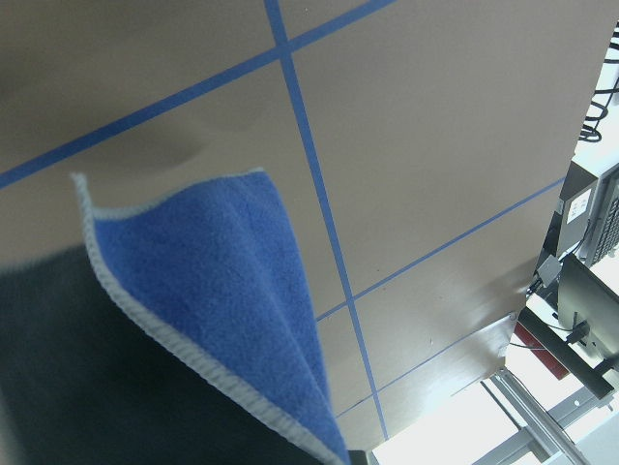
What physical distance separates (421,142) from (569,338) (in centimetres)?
83.8

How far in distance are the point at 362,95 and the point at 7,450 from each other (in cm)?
36.0

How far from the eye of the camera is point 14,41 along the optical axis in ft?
0.860

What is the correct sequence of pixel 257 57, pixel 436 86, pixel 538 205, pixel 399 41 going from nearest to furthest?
pixel 257 57
pixel 399 41
pixel 436 86
pixel 538 205

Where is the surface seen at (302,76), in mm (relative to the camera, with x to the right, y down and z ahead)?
(-6, -130, 369)

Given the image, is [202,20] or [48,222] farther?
[48,222]

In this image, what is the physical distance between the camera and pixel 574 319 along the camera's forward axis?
103.3 centimetres

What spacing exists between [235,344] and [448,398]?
4.126 feet

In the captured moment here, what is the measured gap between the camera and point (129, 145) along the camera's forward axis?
0.338 m

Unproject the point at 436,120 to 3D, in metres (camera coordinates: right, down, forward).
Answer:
(0.136, -0.123, 0.482)

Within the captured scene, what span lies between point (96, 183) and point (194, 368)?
232 millimetres

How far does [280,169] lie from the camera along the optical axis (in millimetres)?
424

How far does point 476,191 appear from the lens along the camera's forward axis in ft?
2.016

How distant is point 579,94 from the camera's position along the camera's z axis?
0.578 m

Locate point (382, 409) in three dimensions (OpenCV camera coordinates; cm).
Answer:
(17.1, 40.9, 105.8)

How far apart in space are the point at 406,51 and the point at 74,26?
0.875 feet

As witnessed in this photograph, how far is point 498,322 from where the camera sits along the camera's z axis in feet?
3.396

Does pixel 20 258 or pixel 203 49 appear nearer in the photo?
pixel 203 49

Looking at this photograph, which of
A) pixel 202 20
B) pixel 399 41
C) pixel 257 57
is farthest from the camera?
pixel 399 41

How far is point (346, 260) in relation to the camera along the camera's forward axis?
0.577m

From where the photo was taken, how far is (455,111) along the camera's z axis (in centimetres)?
48.7

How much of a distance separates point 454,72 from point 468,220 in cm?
26.8

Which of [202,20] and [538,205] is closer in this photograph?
[202,20]
